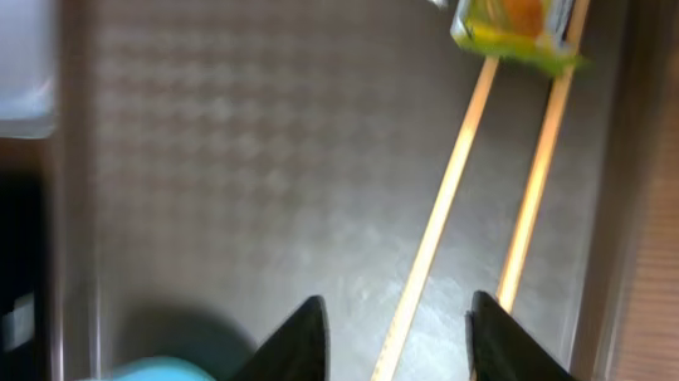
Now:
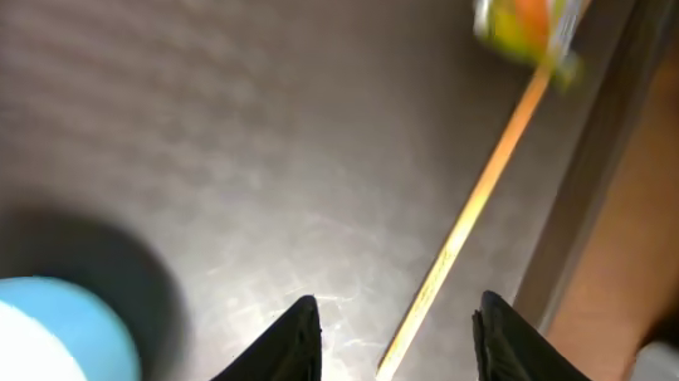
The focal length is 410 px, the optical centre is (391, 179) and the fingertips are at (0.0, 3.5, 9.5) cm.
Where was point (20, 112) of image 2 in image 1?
[123, 235]
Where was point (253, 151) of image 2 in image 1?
[298, 227]
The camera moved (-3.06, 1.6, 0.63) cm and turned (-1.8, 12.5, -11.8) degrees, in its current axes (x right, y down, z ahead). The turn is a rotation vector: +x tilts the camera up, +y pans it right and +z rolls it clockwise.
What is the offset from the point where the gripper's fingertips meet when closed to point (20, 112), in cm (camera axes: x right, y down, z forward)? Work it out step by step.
Match in image 1: (123, 235)
Lens distortion: small
With the camera's turn undone = (123, 235) rotated by (1.8, -12.5, 11.8) degrees = (-34, 154)
Shift in x = -34 − 20 = -54 px
Pixels from centre = -34 − 391 = -425 px
Depth = (focal length × move right − pixels from centre × move ahead) ÷ shift = (410 × (-3.06) − (-425) × 0.63) ÷ (-54) = (-1254.6 − (-267.75)) ÷ (-54) = -986.85 ÷ (-54) = 18.3 cm
Right of the camera ≈ -16.8 cm
Down from the camera ≈ -3.0 cm
Offset = (right, down, depth) − fingertips = (-16.8, -3.0, 18.3) − (0.0, 3.5, 9.5) = (-16.8, -6.5, 8.8) cm
Is that point where the fingertips would close? no
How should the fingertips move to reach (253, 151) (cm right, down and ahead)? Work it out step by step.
Match in image 1: (298, 227)
Lens distortion: small
With the camera's turn undone = (298, 227) rotated by (1.8, -12.5, 11.8) degrees = (191, 186)
Shift in x = 191 − 253 = -62 px
Pixels from centre = 191 − 391 = -200 px
Depth = (focal length × move right − pixels from centre × move ahead) ÷ shift = (410 × (-3.06) − (-200) × 0.63) ÷ (-62) = (-1254.6 − (-126)) ÷ (-62) = -1128.6 ÷ (-62) = 18.2 cm
Right of the camera = (x − centre x) × depth ÷ focal length = (253 − 391) × 18.2 ÷ 410 = -6.1 cm
Down from the camera = (y − centre y) × depth ÷ focal length = (151 − 179) × 18.2 ÷ 410 = -1.2 cm
Offset = (right, down, depth) − fingertips = (-6.1, -1.2, 18.2) − (0.0, 3.5, 9.5) = (-6.1, -4.7, 8.7) cm
Is that point where the fingertips would close? no
